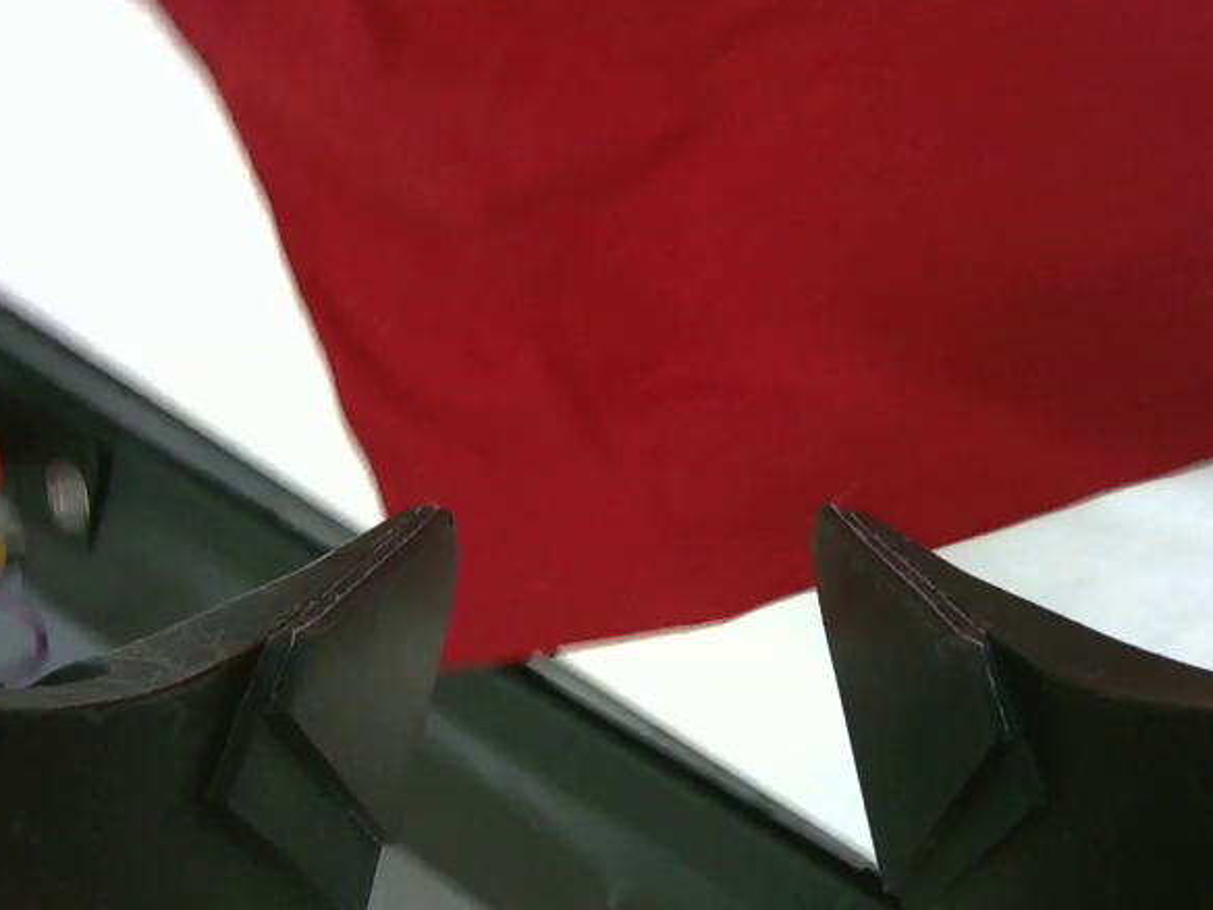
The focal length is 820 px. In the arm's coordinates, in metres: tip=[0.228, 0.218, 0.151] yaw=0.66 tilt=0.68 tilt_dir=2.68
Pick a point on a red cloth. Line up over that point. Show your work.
Red cloth: at (765, 225)
Spot straight below the gripper: (769, 353)
Gap right in the image ≈ -0.003 m
Gap up in the image ≈ 0.044 m
Image right, in the arm's axes = (cos(yaw), sin(yaw)) = (cos(0.66), sin(0.66)) = (0.790, 0.613)
Image up, in the arm's axes = (-sin(yaw), cos(yaw)) = (-0.613, 0.790)
Move = gap right · image right + gap up · image up = -0.003 · (0.790, 0.613) + 0.044 · (-0.613, 0.790) = (-0.029, 0.033) m
Goal = tip + move = (0.228, 0.218) + (-0.029, 0.033) = (0.199, 0.251) m
Length of the move = √((-0.029)² + 0.033²) = 0.044 m
Already lined up (within 0.02 m)? 0.044 ≥ 0.02, so no
